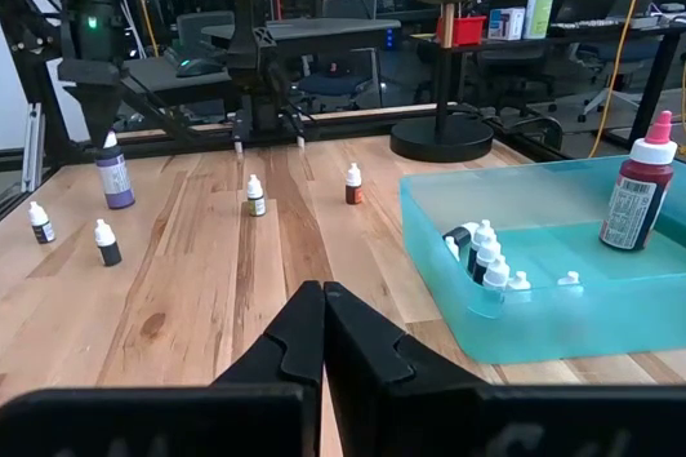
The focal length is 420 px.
> What's the end-to-end length of the taller red bottle @ column 646, row 172 in cm?
I'd say 11.9cm.
> Which is the closer of the two, the purple bottle @ column 111, row 164 or the taller red bottle @ column 646, row 172?
Pretty sure it's the taller red bottle.
> What distance is the white-capped bottle @ column 39, row 218 from the camera at in cm?
It's roughly 46.9cm from the lens.
